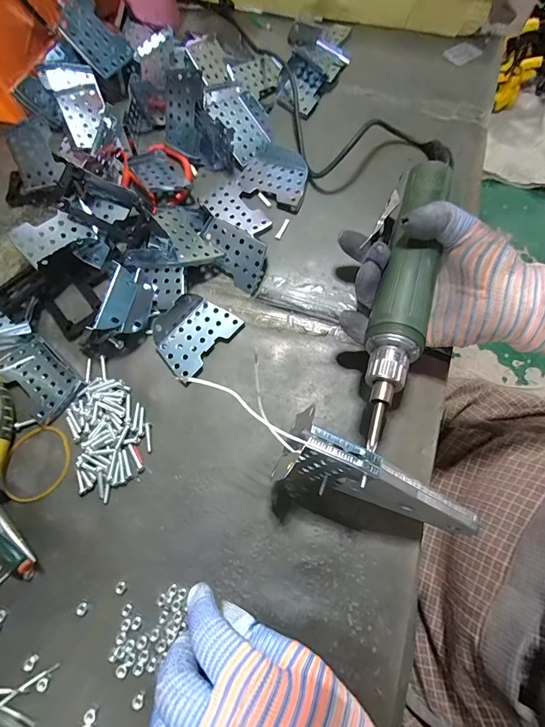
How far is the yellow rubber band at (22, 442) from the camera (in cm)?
28.0
